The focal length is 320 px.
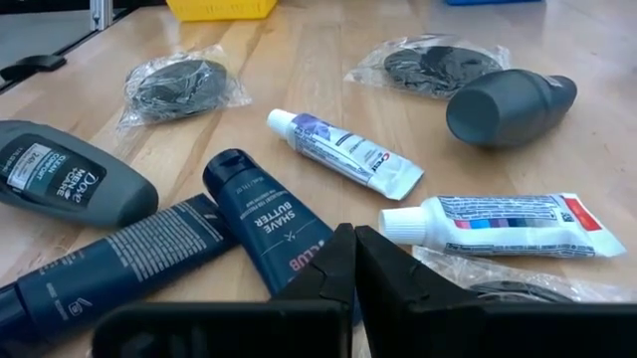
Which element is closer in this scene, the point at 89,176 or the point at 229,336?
the point at 229,336

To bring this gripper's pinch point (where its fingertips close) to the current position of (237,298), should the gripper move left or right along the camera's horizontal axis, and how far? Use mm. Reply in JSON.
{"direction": "left", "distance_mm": 46}

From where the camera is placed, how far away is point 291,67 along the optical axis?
0.313 metres

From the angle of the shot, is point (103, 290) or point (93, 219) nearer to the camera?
point (103, 290)

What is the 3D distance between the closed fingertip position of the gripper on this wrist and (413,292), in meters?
0.048

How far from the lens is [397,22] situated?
15.23 inches

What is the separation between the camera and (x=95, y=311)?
12.7cm

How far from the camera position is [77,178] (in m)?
0.164

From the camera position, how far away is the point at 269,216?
14.7cm

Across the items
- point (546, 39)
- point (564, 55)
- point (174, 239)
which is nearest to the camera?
point (174, 239)

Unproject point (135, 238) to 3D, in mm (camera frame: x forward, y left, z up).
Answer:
(147, 84, -25)

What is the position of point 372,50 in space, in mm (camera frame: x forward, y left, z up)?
(331, -55, 136)

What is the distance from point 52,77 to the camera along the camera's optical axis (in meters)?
0.332

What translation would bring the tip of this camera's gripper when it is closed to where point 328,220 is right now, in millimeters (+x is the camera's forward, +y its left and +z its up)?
(61, 5, -1)

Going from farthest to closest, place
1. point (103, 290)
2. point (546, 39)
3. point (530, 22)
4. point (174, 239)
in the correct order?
point (530, 22) > point (546, 39) > point (174, 239) > point (103, 290)

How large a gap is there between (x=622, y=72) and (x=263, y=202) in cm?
31.5

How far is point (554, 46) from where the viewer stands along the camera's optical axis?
0.311m

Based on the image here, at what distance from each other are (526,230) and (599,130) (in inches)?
5.07

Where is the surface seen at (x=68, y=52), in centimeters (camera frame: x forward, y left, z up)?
(38.7, 30.3, 15.8)

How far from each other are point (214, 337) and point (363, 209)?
0.143 metres

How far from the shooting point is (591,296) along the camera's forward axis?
131mm

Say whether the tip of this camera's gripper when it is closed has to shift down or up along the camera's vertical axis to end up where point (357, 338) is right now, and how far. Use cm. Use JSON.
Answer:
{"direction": "down", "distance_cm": 4.2}

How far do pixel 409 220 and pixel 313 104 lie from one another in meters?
0.145

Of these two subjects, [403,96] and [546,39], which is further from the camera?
[546,39]

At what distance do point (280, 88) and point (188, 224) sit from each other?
16.4cm

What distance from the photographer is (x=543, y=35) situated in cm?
33.3

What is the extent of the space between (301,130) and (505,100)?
11.4 centimetres
